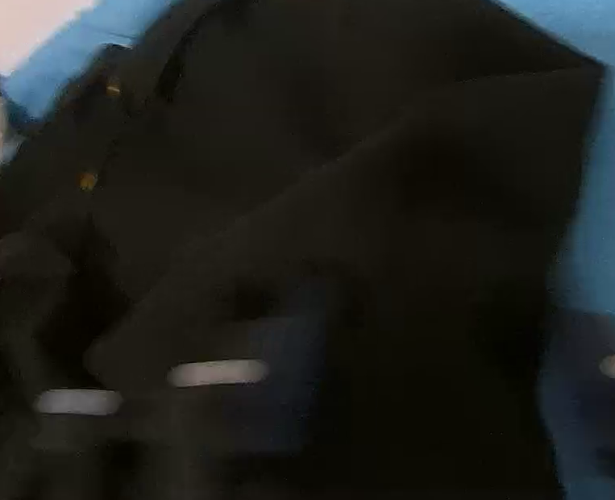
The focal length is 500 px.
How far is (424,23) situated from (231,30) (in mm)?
97

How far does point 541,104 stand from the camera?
117 mm

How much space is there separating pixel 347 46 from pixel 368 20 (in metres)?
0.012

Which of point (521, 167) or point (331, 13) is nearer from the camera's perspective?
point (521, 167)

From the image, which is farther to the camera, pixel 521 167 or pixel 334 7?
pixel 334 7

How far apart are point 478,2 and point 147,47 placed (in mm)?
170

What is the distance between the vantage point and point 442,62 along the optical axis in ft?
0.477

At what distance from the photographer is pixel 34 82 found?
0.459m

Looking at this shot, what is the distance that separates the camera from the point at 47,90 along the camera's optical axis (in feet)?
1.490

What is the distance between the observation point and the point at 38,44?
42.5 centimetres

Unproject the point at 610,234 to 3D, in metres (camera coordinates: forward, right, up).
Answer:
(0.110, 0.076, 0.002)

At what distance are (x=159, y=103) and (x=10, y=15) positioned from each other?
0.324 metres

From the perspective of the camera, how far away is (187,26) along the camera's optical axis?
22.4 cm

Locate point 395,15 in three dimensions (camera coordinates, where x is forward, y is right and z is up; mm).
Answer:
(160, 29, 82)

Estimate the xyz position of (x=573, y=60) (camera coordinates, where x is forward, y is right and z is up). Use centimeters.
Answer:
(12.6, 7.9, 5.6)

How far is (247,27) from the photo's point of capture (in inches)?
8.08

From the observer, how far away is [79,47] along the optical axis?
1.281 ft

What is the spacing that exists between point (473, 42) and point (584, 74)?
0.132 feet

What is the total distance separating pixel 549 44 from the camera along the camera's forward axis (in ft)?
0.428

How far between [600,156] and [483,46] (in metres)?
0.052
